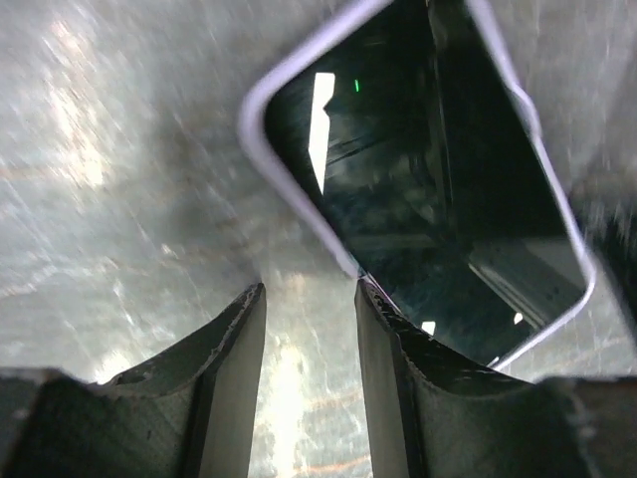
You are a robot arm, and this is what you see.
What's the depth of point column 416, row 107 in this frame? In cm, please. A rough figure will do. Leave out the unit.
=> 14
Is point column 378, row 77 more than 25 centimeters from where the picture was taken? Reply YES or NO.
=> NO
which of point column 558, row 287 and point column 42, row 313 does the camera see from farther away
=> point column 558, row 287
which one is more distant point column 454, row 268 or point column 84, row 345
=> point column 454, row 268
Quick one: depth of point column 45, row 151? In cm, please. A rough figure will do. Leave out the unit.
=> 12
